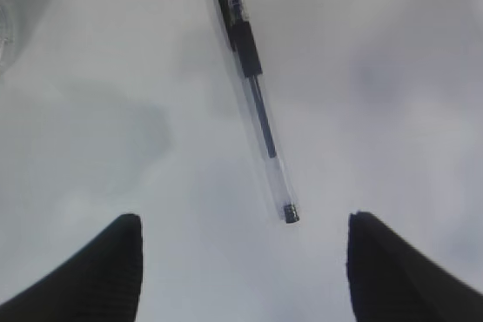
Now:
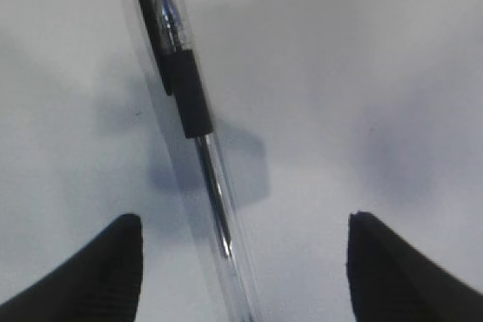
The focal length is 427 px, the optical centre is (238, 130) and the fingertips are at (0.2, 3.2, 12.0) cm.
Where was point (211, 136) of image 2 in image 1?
[260, 76]
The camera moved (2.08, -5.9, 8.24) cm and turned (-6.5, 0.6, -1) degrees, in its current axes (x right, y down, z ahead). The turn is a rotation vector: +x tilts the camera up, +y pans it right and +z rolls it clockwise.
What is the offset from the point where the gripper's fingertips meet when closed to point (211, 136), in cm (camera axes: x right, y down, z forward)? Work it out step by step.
Match in image 1: (260, 76)
Lens distortion: small
With the camera's turn undone = (260, 76) rotated by (6.5, -0.6, 1) degrees = (257, 26)
Disparity in y = 26 - 136 = -110 px
Pixels from centre = 26 - 130 = -104 px
Depth = (focal length · move down - pixels from centre · move ahead) / disparity = (427 · (-5.9) - (-104) · 8.24) / (-110) = (-2519.3 - (-856.96)) / (-110) = -1662.34 / (-110) = 15.1 cm
Right of the camera = (x - centre x) · depth / focal length = (211 - 238) · 15.1 / 427 = -1.0 cm
Down from the camera = (y - centre y) · depth / focal length = (136 - 130) · 15.1 / 427 = 0.2 cm
From the fingertips = (right, down, depth) - fingertips = (-1.0, 0.2, 15.1) - (0.2, 3.2, 12.0) = (-1.2, -3.0, 3.1) cm
Between the fingers? no
